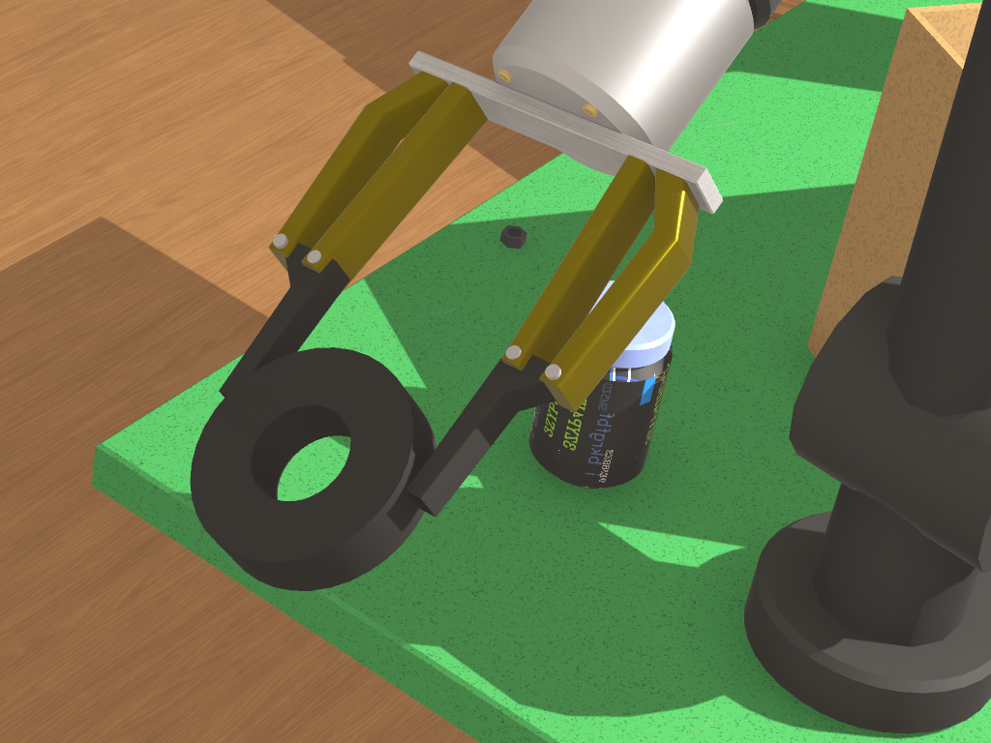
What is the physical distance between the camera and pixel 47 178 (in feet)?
9.784

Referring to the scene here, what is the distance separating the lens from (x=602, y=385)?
4.397ft

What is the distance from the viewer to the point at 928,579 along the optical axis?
4.113ft

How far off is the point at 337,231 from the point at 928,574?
505 millimetres

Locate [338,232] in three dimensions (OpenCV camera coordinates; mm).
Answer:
(-48, -43, 833)

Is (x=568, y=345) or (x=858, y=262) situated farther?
(x=858, y=262)

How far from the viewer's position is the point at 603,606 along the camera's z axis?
132.0 centimetres

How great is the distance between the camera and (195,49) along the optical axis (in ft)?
10.626

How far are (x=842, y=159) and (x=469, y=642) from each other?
1.718ft

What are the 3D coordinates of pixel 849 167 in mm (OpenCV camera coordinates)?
(218, -125, 1672)

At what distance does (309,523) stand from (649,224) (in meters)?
0.829

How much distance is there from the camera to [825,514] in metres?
1.347

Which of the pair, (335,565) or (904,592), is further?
(904,592)

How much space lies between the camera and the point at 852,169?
5.480 feet

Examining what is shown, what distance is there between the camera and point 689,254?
797 mm

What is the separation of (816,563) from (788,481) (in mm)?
115

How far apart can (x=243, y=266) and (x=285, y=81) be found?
38.1 centimetres

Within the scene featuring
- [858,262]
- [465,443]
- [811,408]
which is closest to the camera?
[465,443]

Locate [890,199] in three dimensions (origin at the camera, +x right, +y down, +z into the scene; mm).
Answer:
(206, -90, 1418)

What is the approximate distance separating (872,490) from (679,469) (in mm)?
198

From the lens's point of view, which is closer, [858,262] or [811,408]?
[811,408]

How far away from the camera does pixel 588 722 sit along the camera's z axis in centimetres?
125.5

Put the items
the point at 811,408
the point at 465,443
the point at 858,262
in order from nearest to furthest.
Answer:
the point at 465,443
the point at 811,408
the point at 858,262
